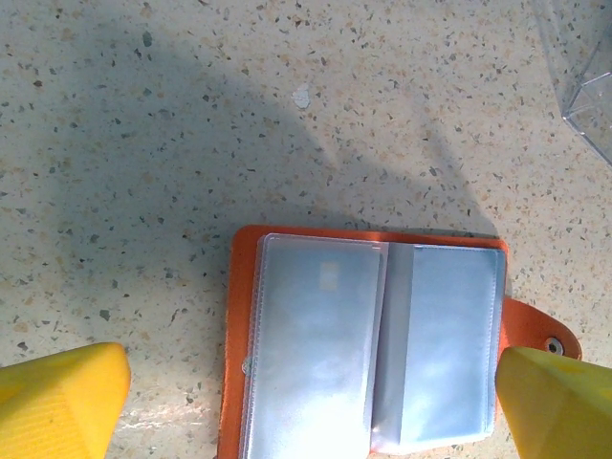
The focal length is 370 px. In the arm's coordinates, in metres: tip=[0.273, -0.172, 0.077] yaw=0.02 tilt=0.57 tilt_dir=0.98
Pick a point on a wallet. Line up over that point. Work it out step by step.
Wallet: at (316, 344)
Spot straight below the gripper: (267, 320)
Gap right in the picture ≈ 0.020 m
Gap up in the picture ≈ -0.011 m
Picture right, in the arm's axes = (cos(yaw), sin(yaw)) = (cos(0.02), sin(0.02)) = (1.000, 0.020)
Picture up, in the arm's axes = (-sin(yaw), cos(yaw)) = (-0.020, 1.000)
Move = gap right × picture right + gap up × picture up = 0.020 × (1.000, 0.020) + (-0.011) × (-0.020, 1.000) = (0.020, -0.011) m
Goal = tip + move = (0.273, -0.172) + (0.020, -0.011) = (0.293, -0.183) m
Distance to move = √(0.020² + (-0.011)²) = 0.023 m
Lined up before the move (within 0.02 m)? 0.023 ≥ 0.02, so no
